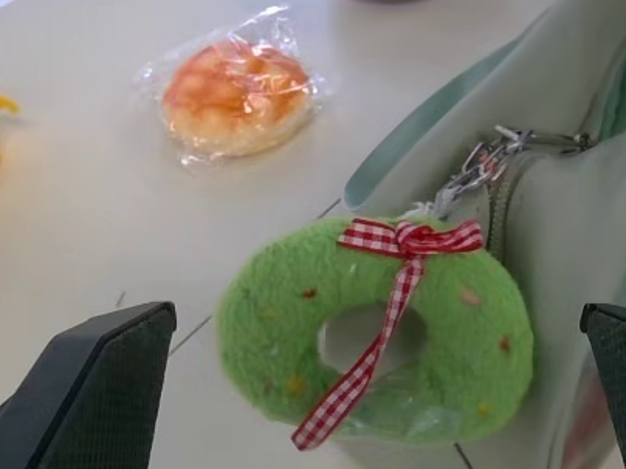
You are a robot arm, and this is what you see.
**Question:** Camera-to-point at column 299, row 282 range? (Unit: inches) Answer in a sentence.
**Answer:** The distance between the camera and the point at column 299, row 282 comes out to 5.1 inches.

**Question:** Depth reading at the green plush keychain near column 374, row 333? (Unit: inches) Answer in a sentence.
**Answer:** The green plush keychain near column 374, row 333 appears at a camera distance of 5.5 inches.

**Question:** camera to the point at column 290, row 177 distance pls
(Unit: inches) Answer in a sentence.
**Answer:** The picture puts the point at column 290, row 177 at a depth of 15.0 inches.

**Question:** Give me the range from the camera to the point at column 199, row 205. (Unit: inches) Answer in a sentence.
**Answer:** The distance between the lens and the point at column 199, row 205 is 14.6 inches.

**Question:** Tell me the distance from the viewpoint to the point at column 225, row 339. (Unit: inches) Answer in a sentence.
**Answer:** The distance between the lens and the point at column 225, row 339 is 5.4 inches.

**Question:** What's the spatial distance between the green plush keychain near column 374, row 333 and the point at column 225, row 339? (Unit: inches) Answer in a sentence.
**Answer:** The real-world distance between the green plush keychain near column 374, row 333 and the point at column 225, row 339 is approximately 1.3 inches.

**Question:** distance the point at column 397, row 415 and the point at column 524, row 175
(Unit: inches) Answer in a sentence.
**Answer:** The segment joining the point at column 397, row 415 and the point at column 524, row 175 has a length of 2.6 inches.

